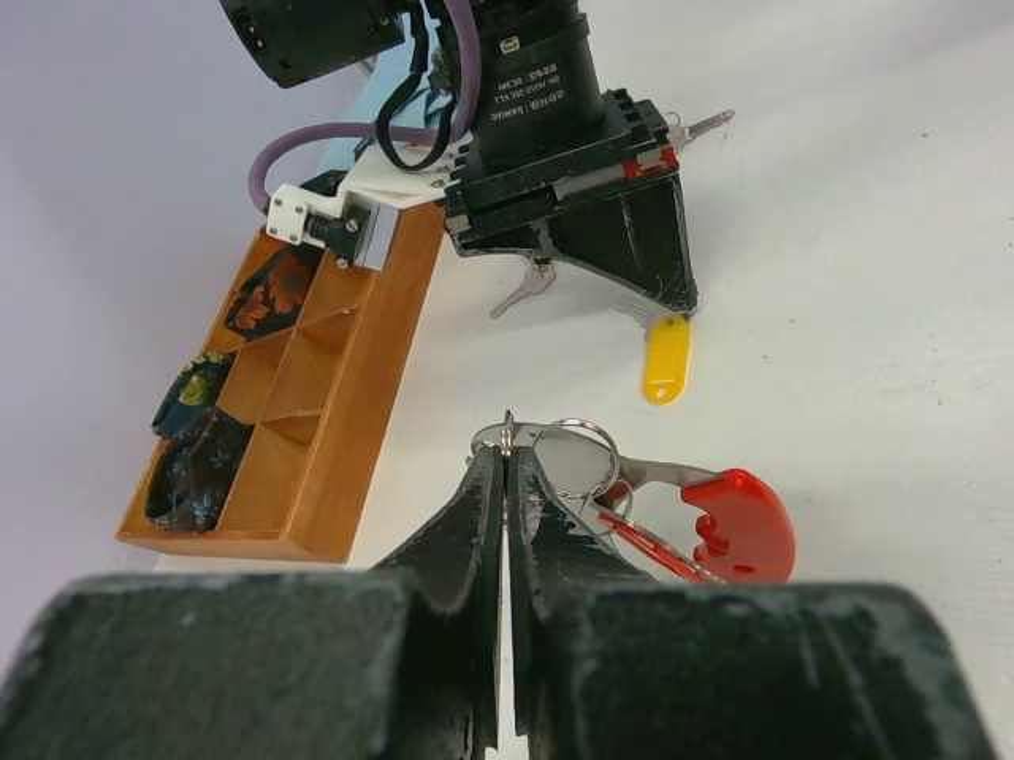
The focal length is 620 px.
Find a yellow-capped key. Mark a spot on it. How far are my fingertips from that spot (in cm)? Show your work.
Where the fingertips would meet: pixel (506, 458), depth ≈ 14.9 cm
Yellow-capped key: pixel (667, 363), depth ≈ 31.0 cm
Forward = object depth - fingertip depth = 31.0 - 14.9 = 16.1 cm
Right of the fingertips ≈ 7.8 cm
Down from the fingertips ≈ -2.7 cm
Distance = √(forward² + right² + down²) = √(16.1² + 7.8² + (-2.7)²) = 18.1 cm
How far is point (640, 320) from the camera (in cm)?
33.7
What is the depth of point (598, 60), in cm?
49.6
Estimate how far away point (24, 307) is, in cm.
50.6
